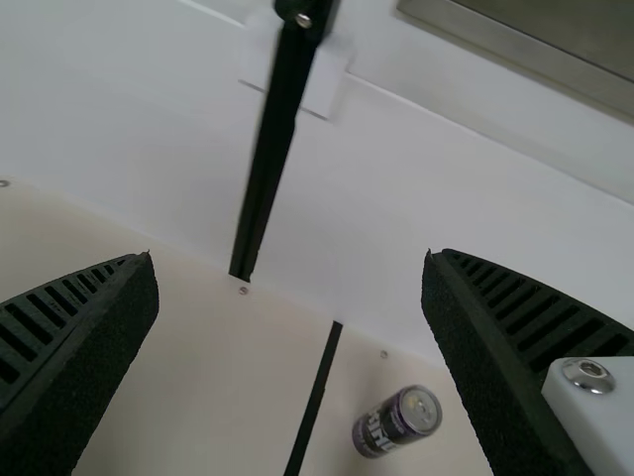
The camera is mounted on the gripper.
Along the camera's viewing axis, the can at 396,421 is 44.6 cm out.
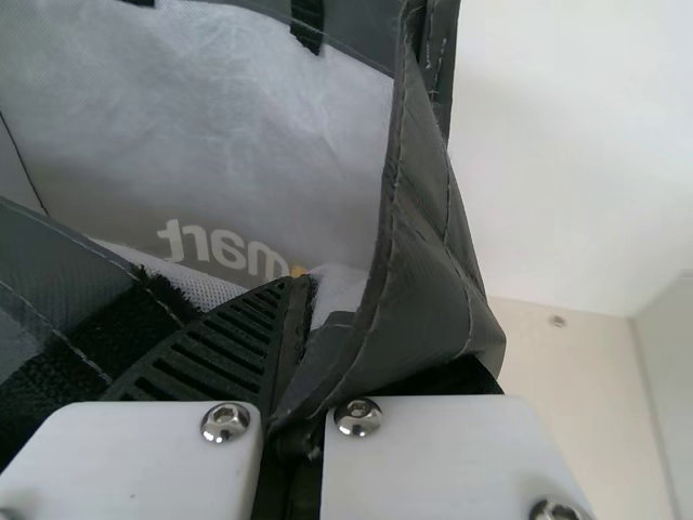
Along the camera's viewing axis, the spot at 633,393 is 44.8 cm out.
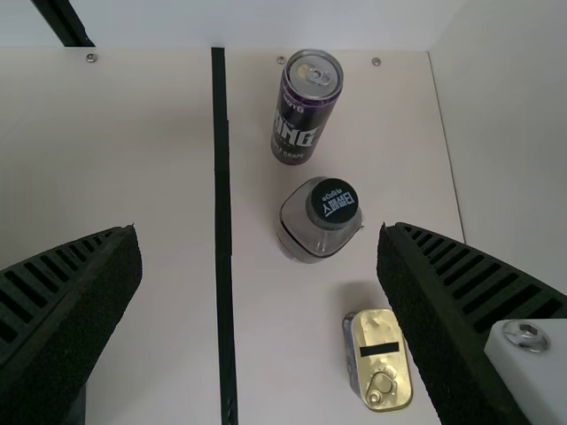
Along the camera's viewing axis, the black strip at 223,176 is 44.0 cm out.
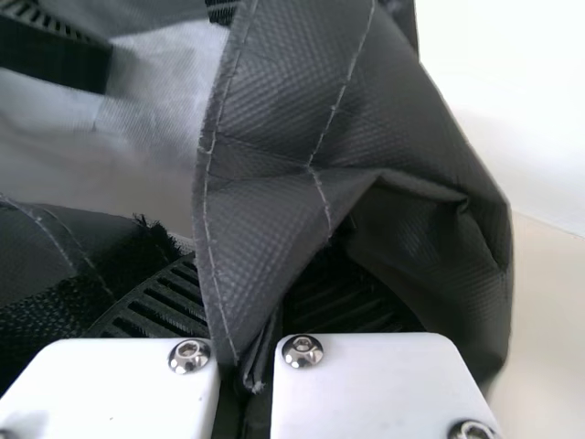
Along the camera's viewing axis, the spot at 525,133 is 31.4 cm out.
